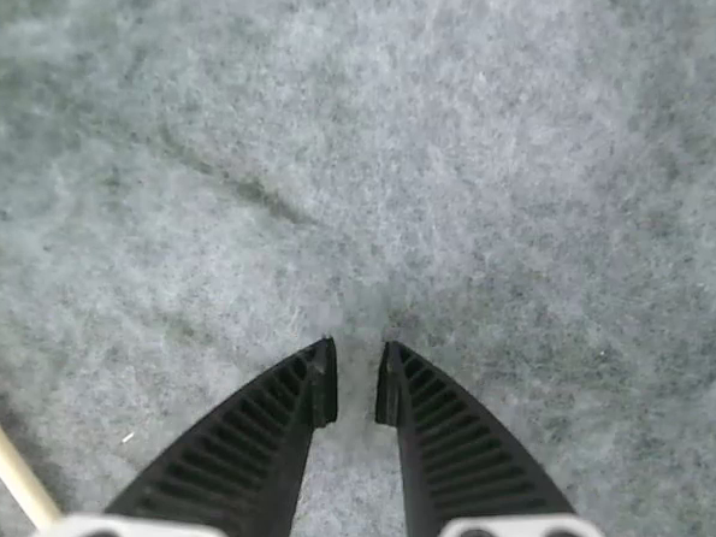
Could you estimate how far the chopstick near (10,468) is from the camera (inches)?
about 5.3 inches
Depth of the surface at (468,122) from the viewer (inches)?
about 5.1 inches
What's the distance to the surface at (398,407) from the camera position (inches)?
about 4.4 inches
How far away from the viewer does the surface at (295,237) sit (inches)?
about 5.1 inches
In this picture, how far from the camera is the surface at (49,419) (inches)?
about 5.3 inches
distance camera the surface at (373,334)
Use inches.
about 5.2 inches
